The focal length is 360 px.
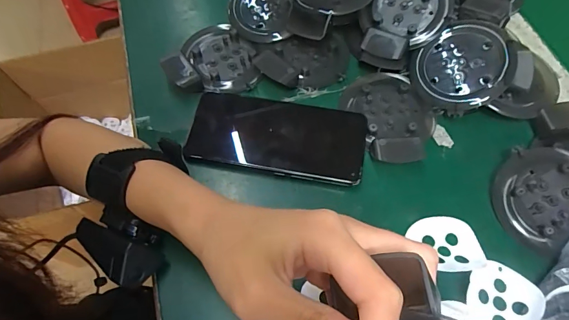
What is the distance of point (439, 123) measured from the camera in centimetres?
34.0

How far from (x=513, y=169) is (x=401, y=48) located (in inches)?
5.79

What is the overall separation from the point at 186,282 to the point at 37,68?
0.969 meters

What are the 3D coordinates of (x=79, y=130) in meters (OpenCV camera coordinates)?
(-0.166, -0.024, 0.297)

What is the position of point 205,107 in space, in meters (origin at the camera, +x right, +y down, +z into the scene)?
(-0.073, -0.048, 0.337)

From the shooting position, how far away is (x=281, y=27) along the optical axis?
372 mm

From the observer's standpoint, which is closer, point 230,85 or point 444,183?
point 444,183

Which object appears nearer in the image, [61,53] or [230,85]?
[230,85]

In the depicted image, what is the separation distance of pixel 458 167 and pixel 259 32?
23.9 cm

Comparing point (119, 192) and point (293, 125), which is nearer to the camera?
point (119, 192)

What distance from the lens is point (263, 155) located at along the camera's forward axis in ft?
1.036

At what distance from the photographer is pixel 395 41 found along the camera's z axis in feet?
1.134

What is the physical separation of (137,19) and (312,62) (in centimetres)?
35.5

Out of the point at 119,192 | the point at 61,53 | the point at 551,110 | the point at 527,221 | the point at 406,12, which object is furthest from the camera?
the point at 61,53

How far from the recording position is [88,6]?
4.374 feet

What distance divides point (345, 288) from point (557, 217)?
9.65 inches

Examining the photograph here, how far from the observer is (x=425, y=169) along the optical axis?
32.1 centimetres

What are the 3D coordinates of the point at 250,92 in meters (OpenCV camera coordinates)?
(-0.032, -0.065, 0.351)

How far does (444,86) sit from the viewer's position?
33.7cm

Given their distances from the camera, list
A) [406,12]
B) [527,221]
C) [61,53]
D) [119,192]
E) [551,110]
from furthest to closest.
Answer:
[61,53], [406,12], [551,110], [527,221], [119,192]

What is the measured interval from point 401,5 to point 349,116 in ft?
0.439

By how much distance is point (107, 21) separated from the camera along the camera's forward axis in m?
1.372

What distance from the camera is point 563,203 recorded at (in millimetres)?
292
